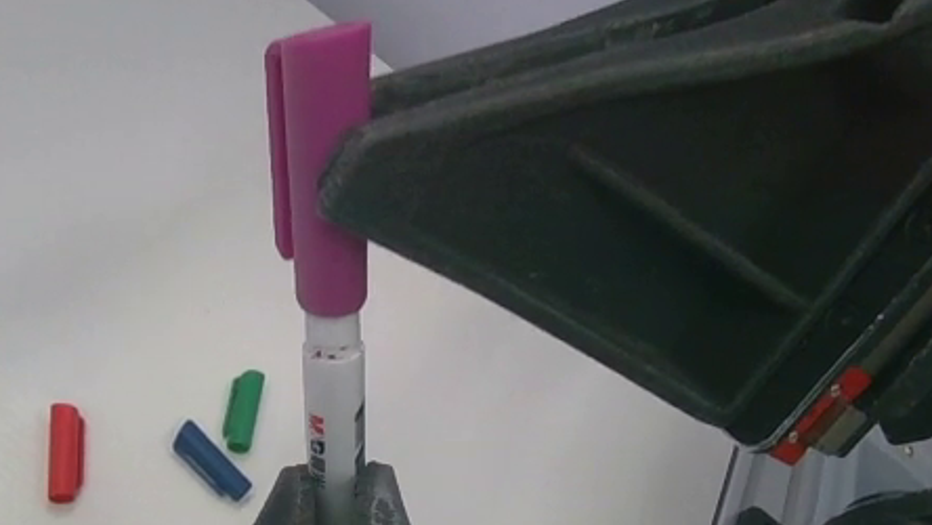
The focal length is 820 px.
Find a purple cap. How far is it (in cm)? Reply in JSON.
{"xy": [318, 72], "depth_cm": 10.6}
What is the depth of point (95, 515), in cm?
33.2
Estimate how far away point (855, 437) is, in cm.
14.0
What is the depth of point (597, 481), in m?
0.469
